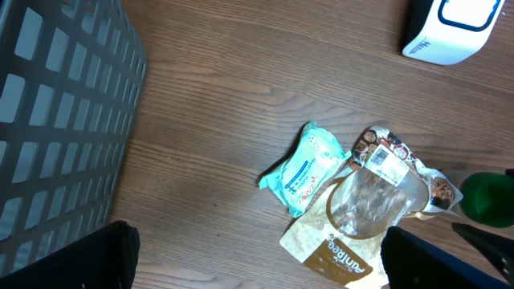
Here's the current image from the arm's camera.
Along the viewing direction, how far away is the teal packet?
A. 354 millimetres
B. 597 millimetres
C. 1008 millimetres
A
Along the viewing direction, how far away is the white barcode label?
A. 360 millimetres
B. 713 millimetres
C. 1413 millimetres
A
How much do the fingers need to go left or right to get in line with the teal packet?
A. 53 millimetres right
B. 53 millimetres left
A
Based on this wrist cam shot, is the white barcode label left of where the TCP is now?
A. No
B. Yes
A
